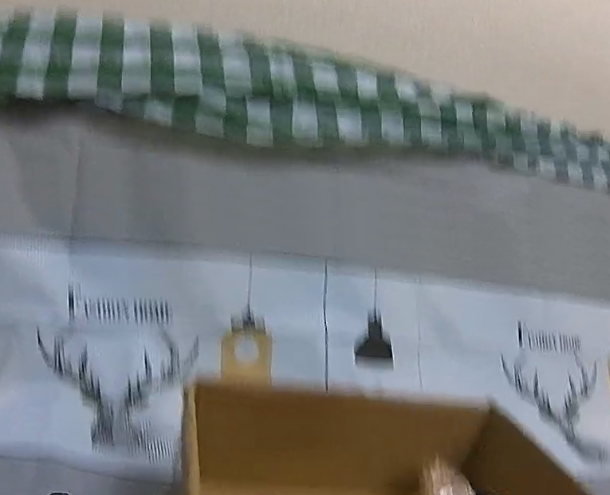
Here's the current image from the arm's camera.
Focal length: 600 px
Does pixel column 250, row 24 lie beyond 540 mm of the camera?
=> Yes.
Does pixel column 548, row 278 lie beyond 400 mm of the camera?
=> Yes.
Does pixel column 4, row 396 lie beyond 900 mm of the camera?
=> No.
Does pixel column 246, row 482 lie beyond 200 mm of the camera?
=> Yes.
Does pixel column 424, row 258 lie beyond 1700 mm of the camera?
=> No.
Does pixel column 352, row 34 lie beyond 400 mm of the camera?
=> Yes.
